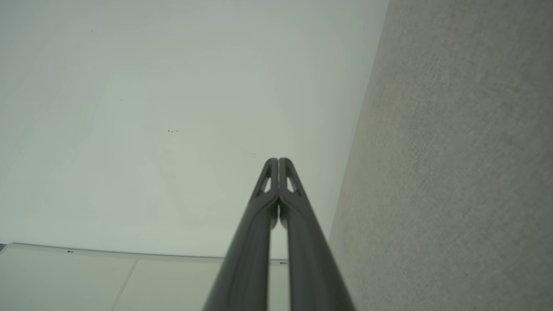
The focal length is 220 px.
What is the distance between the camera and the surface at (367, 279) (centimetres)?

33.3

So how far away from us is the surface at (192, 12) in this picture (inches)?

18.8

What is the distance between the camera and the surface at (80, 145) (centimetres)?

70.3

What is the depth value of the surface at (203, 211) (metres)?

0.882

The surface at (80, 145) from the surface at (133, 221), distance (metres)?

0.379

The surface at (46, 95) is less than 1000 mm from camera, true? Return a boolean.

True

